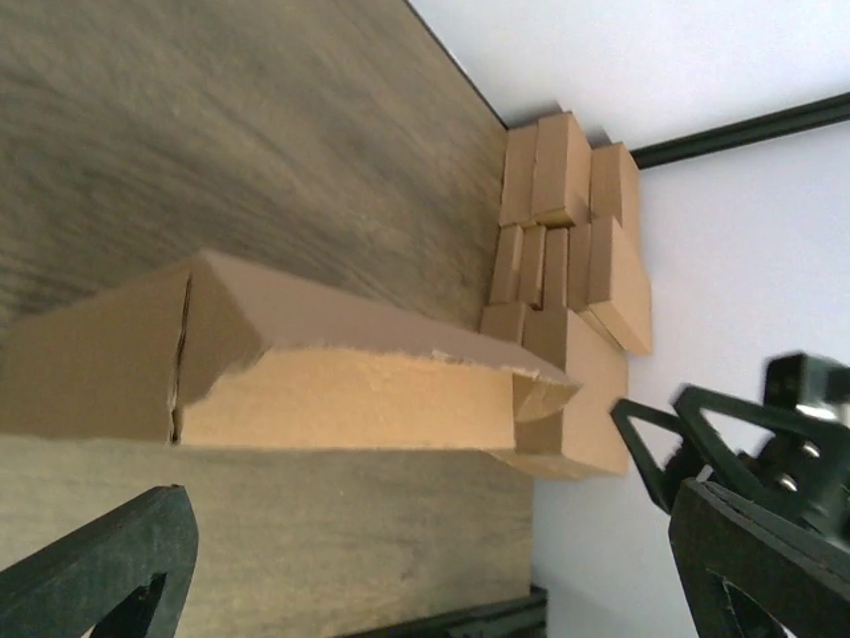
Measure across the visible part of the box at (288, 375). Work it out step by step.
Actual size ≈ 6.9 cm
Opposite edges: (284, 448), (295, 278)
Size in pixels = √((295 − 284)² + (448 − 278)²) = 170 px
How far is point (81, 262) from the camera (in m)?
0.318
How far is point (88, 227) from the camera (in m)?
0.323
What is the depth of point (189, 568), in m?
0.094
